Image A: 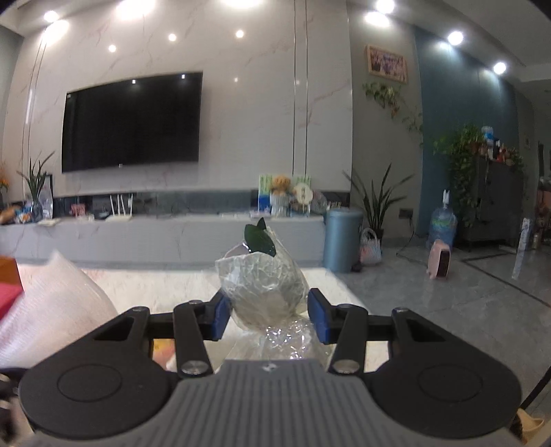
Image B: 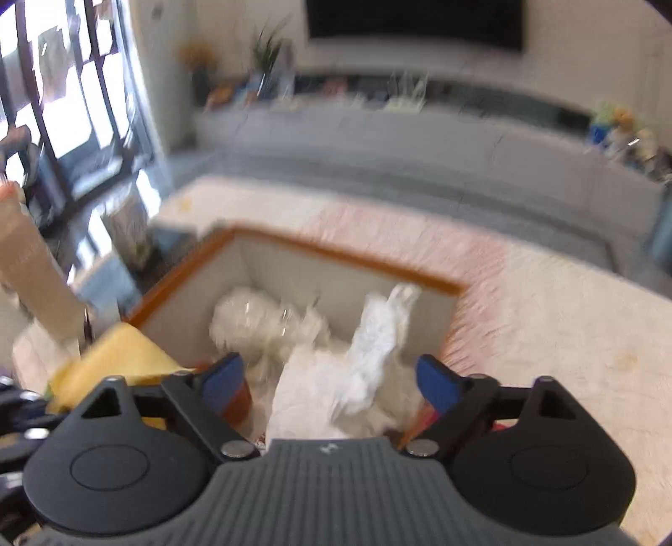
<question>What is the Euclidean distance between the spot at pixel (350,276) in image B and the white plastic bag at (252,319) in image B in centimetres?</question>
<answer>9</answer>
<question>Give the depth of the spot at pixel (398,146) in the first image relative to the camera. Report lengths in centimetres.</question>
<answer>194</answer>
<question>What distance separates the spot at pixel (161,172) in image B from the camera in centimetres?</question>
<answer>189</answer>
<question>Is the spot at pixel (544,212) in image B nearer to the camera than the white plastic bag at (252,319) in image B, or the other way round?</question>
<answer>white plastic bag at (252,319) in image B</answer>
